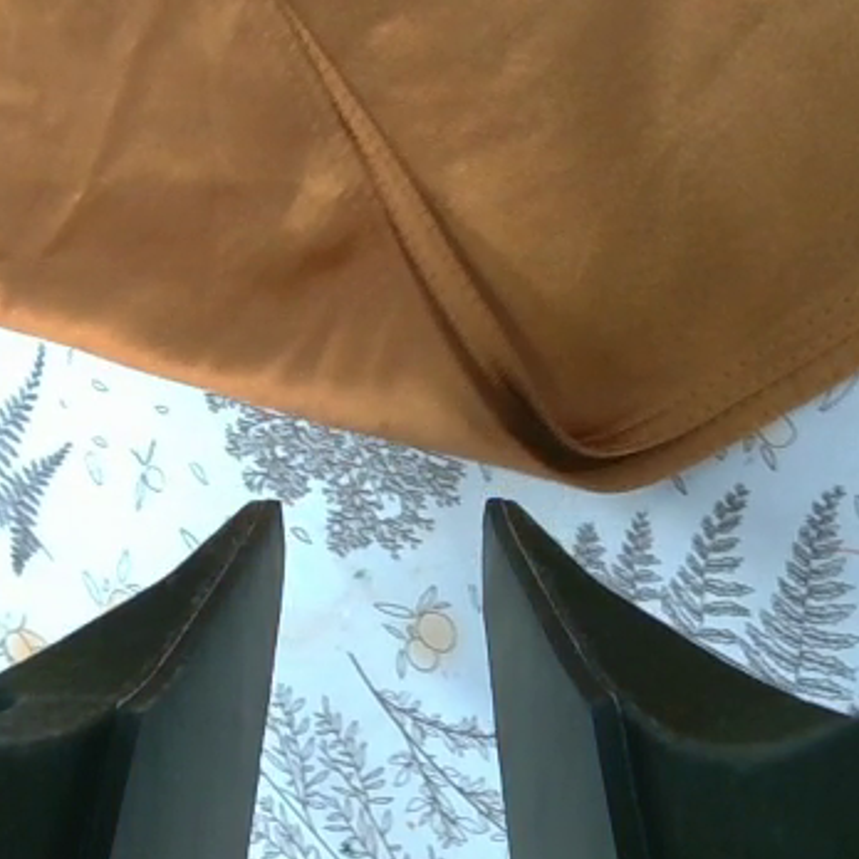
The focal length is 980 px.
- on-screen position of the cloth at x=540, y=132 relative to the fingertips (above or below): Above.
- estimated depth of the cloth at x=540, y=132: 20.2 cm.
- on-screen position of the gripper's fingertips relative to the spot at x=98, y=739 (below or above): Above.
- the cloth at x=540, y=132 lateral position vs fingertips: 3.2 cm to the right.
